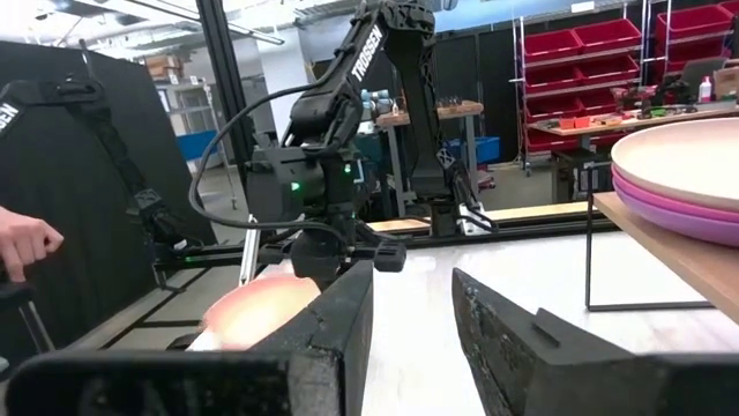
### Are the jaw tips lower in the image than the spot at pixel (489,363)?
No.

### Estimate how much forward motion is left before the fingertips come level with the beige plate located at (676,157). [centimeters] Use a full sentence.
The forward distance from the fingertips along the gripper's axis to the beige plate located at (676,157) is 23.0 cm.

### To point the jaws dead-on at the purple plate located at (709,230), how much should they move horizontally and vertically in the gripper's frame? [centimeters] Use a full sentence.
To center the purple plate located at (709,230) on the tool axis, the gripper moves 22.1 cm right and 4.7 cm down.

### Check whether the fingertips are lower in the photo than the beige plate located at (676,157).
Yes.

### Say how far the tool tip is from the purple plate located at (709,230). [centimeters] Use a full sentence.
From the end effector fingertips to the purple plate located at (709,230) it is 26.3 cm.

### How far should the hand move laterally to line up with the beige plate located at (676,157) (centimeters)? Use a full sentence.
To be in line with the beige plate located at (676,157), the fingertips should slide 26.2 cm right.

